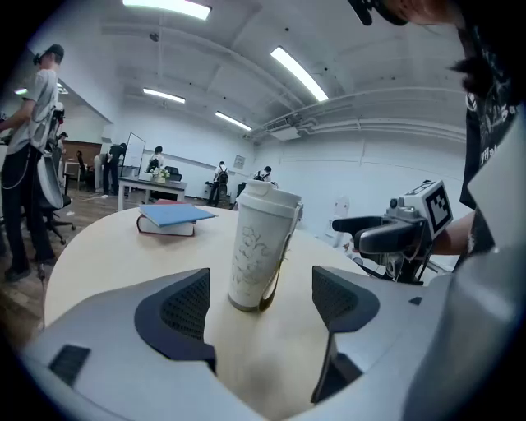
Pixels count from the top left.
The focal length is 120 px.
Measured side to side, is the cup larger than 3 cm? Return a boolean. True
